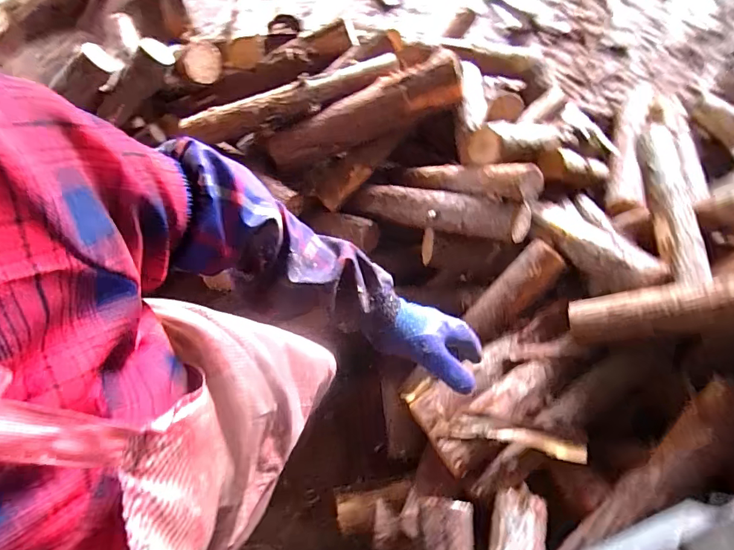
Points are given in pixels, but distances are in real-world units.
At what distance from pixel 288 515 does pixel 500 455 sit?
25.39 inches

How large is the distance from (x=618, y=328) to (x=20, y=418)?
3.192 ft

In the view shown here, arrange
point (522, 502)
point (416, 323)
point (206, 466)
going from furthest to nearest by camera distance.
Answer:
point (522, 502) → point (416, 323) → point (206, 466)

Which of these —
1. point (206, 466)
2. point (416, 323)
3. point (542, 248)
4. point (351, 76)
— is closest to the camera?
point (206, 466)

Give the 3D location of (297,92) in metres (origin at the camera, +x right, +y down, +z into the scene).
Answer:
(-0.182, -0.482, 1.160)

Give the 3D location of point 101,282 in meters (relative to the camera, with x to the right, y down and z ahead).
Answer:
(-0.134, 0.004, 0.219)

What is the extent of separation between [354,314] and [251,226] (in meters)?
0.140

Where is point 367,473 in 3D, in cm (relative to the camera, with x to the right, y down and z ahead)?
(0.1, 53.9, 120.4)

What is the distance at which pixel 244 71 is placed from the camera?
1315 millimetres

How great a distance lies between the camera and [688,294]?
2.760 ft

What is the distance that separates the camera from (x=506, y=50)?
5.267 feet

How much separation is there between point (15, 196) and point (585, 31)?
2.129 m

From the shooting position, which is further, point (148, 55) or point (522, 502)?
point (148, 55)

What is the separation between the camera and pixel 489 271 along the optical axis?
3.869ft

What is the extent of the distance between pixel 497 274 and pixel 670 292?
1.271ft

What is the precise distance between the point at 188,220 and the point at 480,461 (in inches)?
32.03

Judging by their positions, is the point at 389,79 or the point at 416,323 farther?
the point at 389,79

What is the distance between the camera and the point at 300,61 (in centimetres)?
126.6

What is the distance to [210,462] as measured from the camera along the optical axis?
0.313m

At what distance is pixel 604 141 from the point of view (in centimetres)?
129.4

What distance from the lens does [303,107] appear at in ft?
3.803

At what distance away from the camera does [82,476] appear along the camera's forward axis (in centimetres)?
21.2

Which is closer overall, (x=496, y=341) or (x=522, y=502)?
(x=522, y=502)
